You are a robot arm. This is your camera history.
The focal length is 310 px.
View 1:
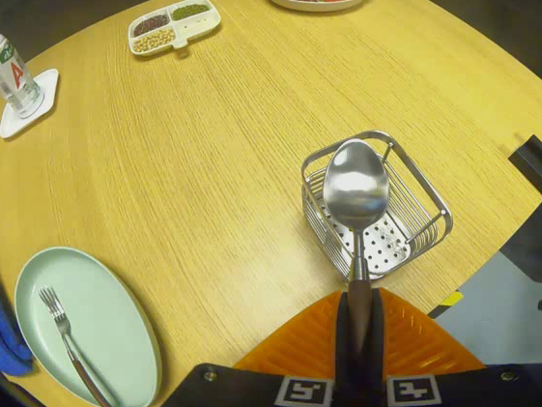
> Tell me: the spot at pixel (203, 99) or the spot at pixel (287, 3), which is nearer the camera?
spot at pixel (203, 99)
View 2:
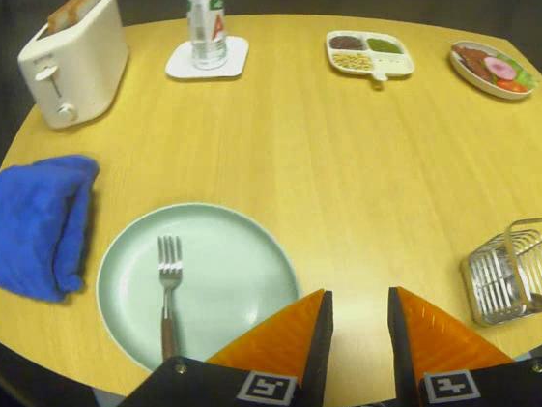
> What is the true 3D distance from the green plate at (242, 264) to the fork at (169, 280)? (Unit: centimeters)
7.8
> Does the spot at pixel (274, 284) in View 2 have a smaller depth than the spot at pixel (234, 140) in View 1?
yes
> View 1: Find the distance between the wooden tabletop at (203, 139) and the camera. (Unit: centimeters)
33.9
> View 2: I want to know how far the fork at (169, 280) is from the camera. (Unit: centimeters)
29.2
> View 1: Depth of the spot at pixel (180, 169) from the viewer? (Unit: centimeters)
32.5
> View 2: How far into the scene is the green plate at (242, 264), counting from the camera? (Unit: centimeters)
30.2
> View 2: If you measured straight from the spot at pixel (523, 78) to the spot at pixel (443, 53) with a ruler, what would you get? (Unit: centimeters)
19.1
